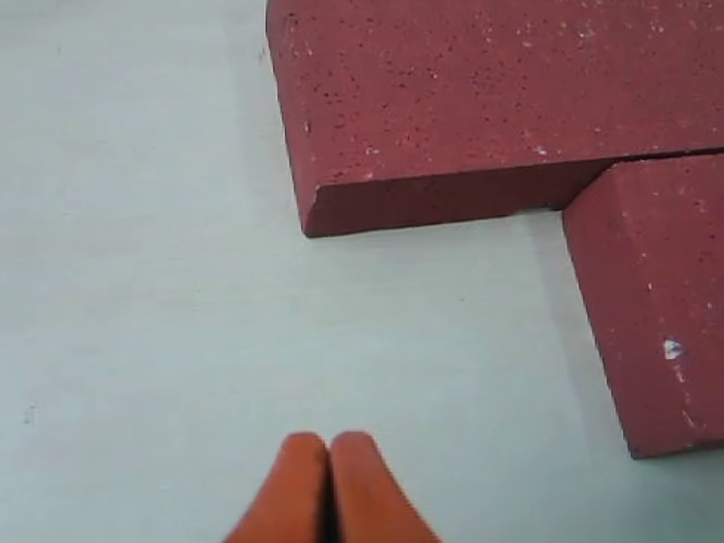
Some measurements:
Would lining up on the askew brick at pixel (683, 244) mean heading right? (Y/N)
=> Y
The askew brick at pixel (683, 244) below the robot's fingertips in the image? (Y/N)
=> N
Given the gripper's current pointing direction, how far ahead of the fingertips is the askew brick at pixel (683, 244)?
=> 18.7 cm
